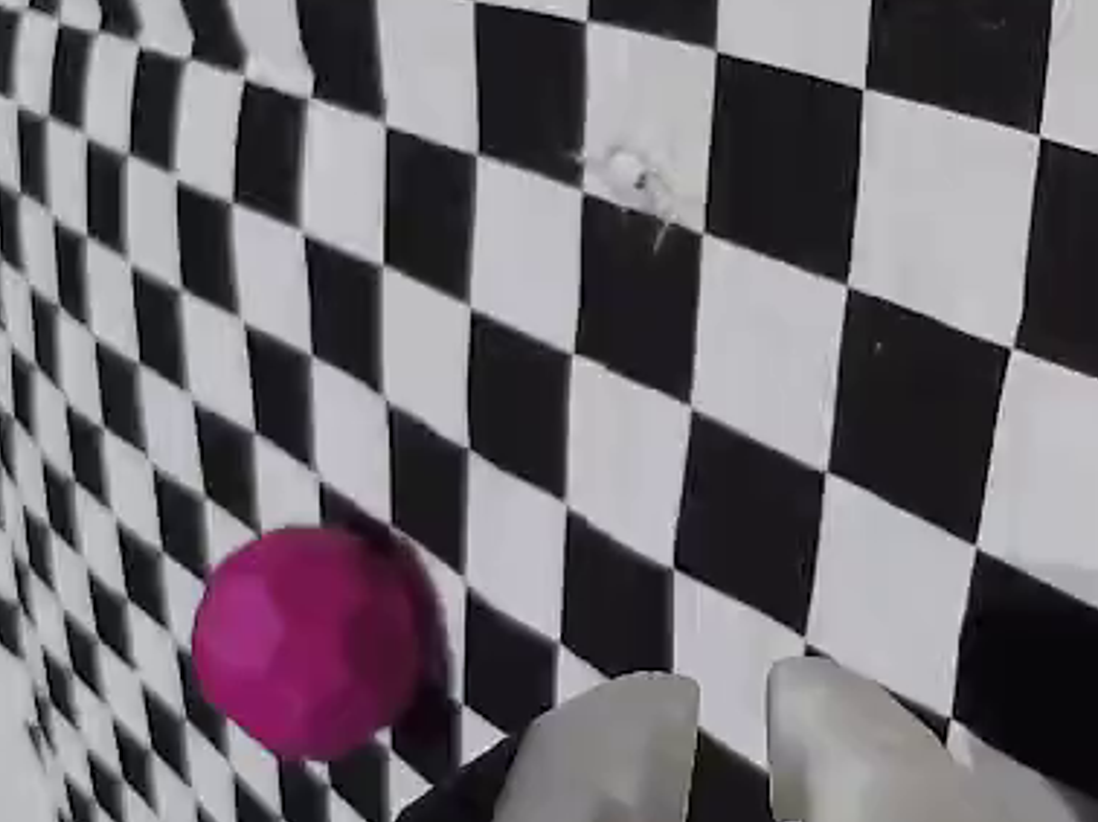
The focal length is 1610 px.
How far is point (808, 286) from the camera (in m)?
0.159
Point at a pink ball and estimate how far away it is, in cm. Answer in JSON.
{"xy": [315, 614], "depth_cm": 21.0}
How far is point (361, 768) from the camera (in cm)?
25.8
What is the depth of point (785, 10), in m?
0.152
